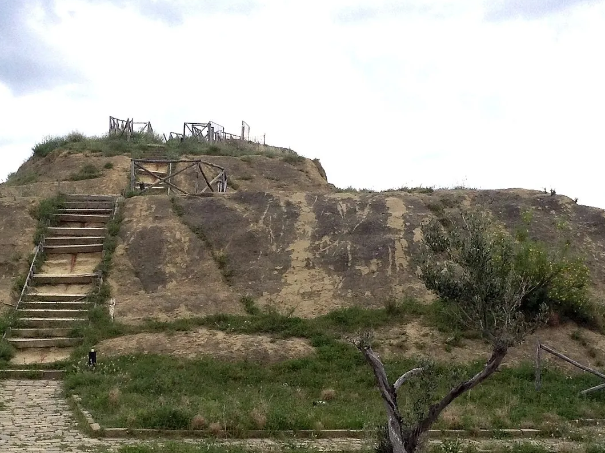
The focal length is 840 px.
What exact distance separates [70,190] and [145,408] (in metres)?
14.5

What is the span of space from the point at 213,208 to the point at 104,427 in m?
11.5

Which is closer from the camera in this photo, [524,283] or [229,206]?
[524,283]

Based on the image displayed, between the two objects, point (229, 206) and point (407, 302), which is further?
point (229, 206)

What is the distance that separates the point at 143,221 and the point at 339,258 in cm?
543

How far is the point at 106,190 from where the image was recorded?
25.8 metres

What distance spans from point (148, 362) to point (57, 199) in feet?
29.7

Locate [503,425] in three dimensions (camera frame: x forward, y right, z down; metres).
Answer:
(12.90, 3.08, 3.06)

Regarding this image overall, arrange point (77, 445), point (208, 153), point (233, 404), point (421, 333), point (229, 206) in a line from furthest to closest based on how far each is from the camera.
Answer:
point (208, 153) > point (229, 206) > point (421, 333) > point (233, 404) > point (77, 445)

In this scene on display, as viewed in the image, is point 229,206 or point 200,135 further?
point 200,135

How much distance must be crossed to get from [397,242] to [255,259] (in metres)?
3.45

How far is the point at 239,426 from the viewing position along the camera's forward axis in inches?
460

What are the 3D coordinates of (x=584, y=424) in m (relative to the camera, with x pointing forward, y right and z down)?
(13.58, 4.52, 3.20)

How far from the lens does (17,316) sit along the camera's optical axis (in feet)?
59.6

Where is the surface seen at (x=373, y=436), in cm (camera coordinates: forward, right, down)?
(1119, 96, 283)

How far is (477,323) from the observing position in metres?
9.07

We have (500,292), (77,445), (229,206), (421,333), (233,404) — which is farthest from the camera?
(229,206)

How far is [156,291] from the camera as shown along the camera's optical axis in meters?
19.1

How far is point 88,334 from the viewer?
56.3 ft

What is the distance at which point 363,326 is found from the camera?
17685 millimetres

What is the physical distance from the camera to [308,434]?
1187 cm

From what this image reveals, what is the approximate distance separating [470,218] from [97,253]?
13409 millimetres

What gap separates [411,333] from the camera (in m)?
17.5
